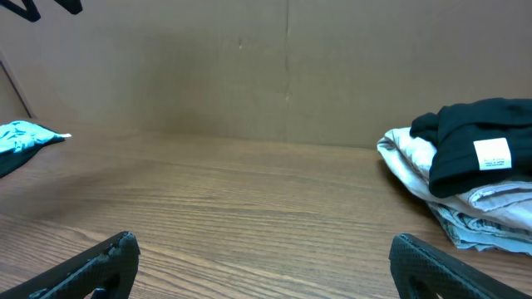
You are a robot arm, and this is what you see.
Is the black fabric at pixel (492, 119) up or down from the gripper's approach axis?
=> down
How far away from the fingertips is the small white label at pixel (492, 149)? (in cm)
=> 30.0
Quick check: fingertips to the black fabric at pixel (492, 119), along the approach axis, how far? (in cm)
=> 25.0
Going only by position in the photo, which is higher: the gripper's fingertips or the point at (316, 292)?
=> The gripper's fingertips
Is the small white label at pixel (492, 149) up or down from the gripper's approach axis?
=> down
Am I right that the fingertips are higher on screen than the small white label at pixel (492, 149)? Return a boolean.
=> False
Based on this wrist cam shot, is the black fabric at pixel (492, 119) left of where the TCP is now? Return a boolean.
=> False
